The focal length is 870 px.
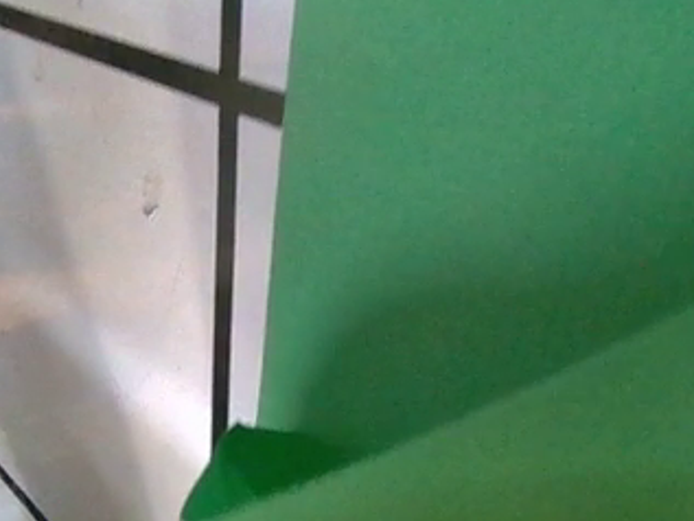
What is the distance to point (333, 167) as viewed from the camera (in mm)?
87

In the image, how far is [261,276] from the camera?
103 mm

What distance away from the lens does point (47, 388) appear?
0.536ft

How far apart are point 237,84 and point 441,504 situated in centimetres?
5.2

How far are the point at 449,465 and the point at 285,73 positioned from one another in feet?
0.146

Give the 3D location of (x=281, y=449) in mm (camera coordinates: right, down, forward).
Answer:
(-7, 21, 95)

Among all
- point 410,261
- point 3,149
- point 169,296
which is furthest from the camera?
point 3,149

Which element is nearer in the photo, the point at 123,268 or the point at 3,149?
the point at 123,268

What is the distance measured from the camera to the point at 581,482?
2.59 inches

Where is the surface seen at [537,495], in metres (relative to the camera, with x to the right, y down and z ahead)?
(0.016, 0.019, 0.069)

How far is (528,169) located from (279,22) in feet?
0.119

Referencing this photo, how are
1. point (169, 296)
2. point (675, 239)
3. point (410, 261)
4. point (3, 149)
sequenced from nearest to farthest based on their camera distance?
point (675, 239) → point (410, 261) → point (169, 296) → point (3, 149)

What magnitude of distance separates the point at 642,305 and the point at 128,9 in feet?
0.264

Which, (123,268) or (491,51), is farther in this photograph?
(123,268)

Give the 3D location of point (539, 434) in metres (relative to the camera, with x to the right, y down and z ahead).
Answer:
(0.015, 0.014, 0.068)

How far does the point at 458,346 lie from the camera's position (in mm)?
78

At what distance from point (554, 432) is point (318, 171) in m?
0.037

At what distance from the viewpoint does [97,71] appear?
4.91 inches

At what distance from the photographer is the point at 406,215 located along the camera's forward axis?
80mm

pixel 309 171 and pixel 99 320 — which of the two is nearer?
pixel 309 171

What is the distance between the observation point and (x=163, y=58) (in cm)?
11.1

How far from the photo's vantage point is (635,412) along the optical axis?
62 millimetres

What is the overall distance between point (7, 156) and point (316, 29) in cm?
8.9
